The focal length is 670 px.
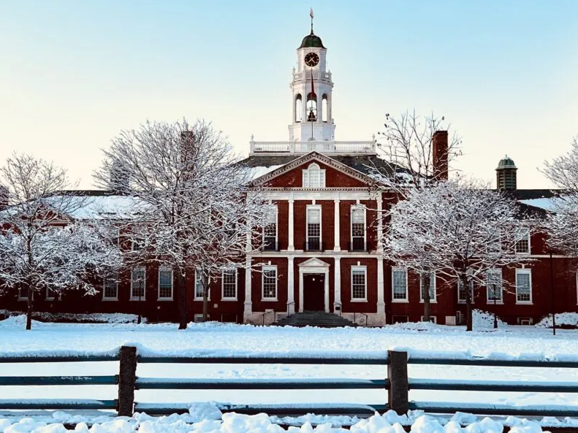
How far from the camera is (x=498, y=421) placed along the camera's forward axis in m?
8.38

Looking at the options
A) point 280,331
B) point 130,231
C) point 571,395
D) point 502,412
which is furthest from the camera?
point 130,231

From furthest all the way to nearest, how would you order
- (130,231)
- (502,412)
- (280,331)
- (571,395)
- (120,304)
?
1. (120,304)
2. (130,231)
3. (280,331)
4. (571,395)
5. (502,412)

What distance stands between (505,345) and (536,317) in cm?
2263

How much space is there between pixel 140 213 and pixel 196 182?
323cm

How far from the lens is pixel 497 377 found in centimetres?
1413

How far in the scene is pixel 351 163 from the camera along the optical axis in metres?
46.7

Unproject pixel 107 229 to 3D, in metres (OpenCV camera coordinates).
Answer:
(-9.90, 0.71, 37.07)

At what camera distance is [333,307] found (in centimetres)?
4316

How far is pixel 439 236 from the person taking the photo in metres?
33.2

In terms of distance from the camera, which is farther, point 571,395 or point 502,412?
point 571,395

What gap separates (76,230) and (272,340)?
18.2 meters

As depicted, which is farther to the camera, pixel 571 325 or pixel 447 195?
pixel 571 325

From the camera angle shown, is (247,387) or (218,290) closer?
(247,387)

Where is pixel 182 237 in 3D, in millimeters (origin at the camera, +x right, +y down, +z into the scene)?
(-5067, 1000, 32231)

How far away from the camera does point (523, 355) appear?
891 cm

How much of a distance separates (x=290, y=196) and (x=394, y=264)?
8007 millimetres

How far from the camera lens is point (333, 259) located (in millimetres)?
43691

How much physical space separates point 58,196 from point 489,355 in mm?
37003

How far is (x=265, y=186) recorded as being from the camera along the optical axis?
4389 cm

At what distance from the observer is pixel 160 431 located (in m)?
7.89

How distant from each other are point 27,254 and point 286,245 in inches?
628

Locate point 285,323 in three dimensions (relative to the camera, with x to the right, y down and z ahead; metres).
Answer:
(-0.21, 6.41, 40.70)
